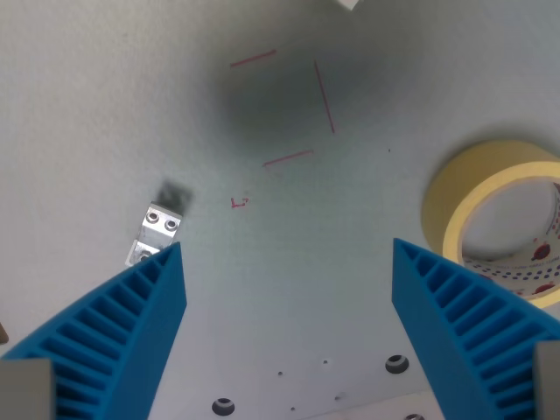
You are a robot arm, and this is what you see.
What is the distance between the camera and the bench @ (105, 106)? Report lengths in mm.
329 mm.
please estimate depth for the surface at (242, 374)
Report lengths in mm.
418 mm.
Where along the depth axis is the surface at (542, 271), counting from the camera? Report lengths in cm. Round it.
35 cm.
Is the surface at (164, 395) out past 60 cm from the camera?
No.
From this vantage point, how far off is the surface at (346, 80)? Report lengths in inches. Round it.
13 in.
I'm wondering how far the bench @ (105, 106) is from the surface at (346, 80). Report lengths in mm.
149 mm.
